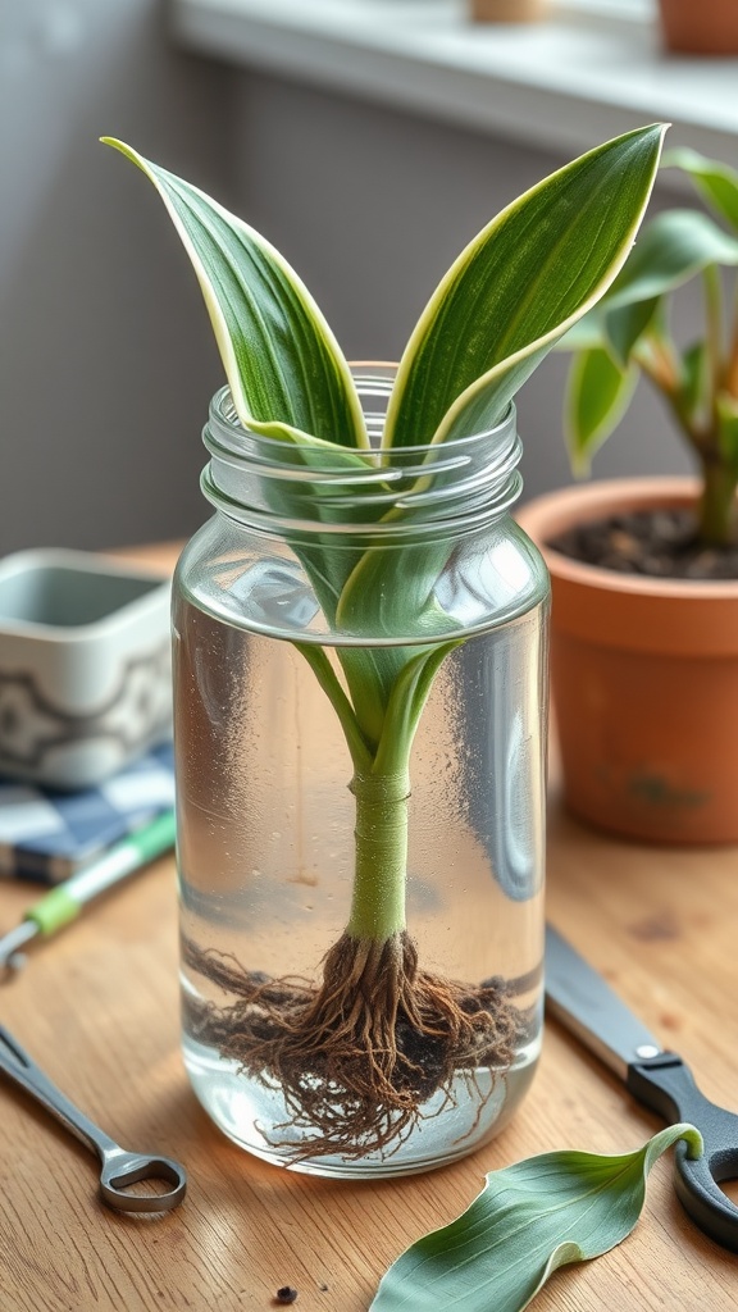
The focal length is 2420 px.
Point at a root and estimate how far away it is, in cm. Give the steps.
Position in the image: (355, 1038)
Edge pixels: (190, 1028), (513, 1048)
Size in the image = √((513 − 190)² + (1048 − 1028)²) = 324 px
Physical size ≈ 7.8 cm
Depth = focal length × physical size ÷ size in the image = 2420 × 7.8 ÷ 324 = 58.3 cm
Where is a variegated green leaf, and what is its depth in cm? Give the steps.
Position in the image: (522, 290)
Edge pixels: (387, 445), (661, 124)
Size in the image = √((661 − 387)² + (445 − 124)²) = 422 px
Physical size ≈ 9.6 cm
Depth = focal length × physical size ÷ size in the image = 2420 × 9.6 ÷ 422 = 55.1 cm
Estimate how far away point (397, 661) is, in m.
0.558
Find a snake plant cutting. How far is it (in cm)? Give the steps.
Position in the image: (388, 597)
Edge pixels: (341, 1148), (523, 196)
Size in the image = √((523 − 341)² + (1148 − 196)²) = 969 px
Physical size ≈ 22.7 cm
Depth = focal length × physical size ÷ size in the image = 2420 × 22.7 ÷ 969 = 56.7 cm
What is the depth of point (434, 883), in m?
0.588
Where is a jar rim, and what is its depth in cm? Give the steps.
Position in the image: (361, 475)
Edge pixels: (204, 470), (522, 481)
Size in the image = √((522 − 204)² + (481 − 470)²) = 318 px
Physical size ≈ 7.3 cm
Depth = focal length × physical size ÷ size in the image = 2420 × 7.3 ÷ 318 = 55.6 cm
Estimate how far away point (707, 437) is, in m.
0.752
